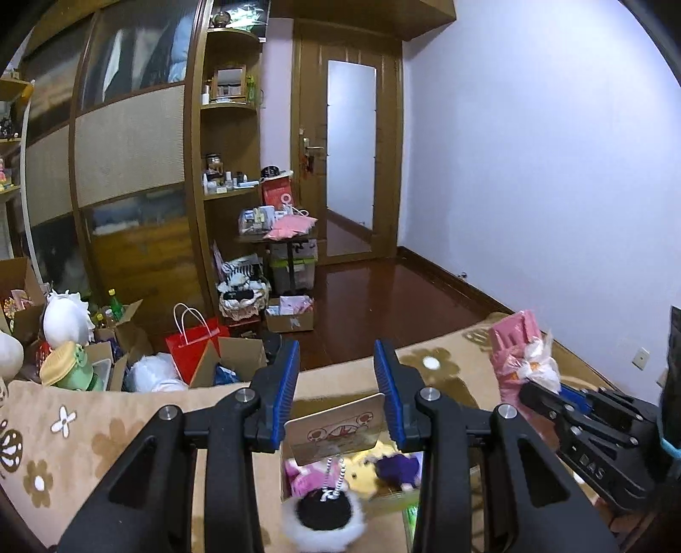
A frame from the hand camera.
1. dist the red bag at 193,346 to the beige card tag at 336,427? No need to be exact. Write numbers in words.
Eighty-three centimetres.
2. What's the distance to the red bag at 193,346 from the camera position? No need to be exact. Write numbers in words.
Seventy-five centimetres.
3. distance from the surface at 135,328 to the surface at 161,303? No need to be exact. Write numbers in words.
Thirty-one centimetres.
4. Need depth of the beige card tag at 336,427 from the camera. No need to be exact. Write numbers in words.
Nine centimetres.
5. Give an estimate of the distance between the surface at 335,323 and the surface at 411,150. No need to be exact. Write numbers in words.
One hundred fifty-one centimetres.
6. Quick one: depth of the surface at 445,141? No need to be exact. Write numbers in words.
One hundred fifty-five centimetres.
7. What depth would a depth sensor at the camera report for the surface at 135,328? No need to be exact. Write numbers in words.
Ninety-one centimetres.
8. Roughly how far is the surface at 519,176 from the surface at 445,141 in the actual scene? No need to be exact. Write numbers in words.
Sixty-five centimetres.
